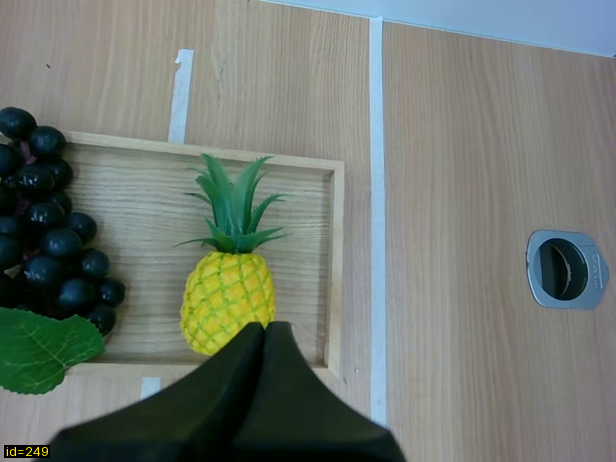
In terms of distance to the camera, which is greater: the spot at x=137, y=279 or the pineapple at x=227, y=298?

the spot at x=137, y=279

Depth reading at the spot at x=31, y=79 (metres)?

about 0.285 m

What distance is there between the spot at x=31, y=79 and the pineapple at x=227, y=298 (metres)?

about 0.239 m

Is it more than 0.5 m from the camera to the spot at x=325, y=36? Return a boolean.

false

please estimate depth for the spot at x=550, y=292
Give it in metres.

about 0.328 m

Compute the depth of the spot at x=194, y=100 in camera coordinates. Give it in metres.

about 0.305 m

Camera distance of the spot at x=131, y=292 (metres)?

about 0.263 m

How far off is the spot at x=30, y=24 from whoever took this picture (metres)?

about 0.293 m

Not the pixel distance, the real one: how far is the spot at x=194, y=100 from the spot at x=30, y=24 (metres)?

about 0.139 m

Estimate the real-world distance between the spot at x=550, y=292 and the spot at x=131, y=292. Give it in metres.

about 0.346 m

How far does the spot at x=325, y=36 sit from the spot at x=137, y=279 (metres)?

about 0.263 m

